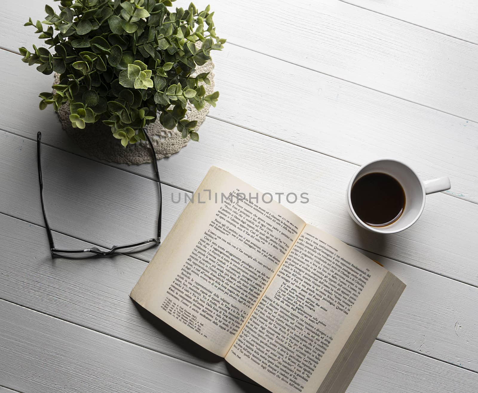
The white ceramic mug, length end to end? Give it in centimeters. About 11.1 centimeters
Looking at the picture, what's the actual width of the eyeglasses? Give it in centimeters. About 13.9 centimeters
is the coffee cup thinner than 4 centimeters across No
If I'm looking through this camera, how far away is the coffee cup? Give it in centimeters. About 55.9 centimeters
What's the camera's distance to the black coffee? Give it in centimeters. About 56.1 centimeters
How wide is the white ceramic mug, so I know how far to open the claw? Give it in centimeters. About 7.6 centimeters
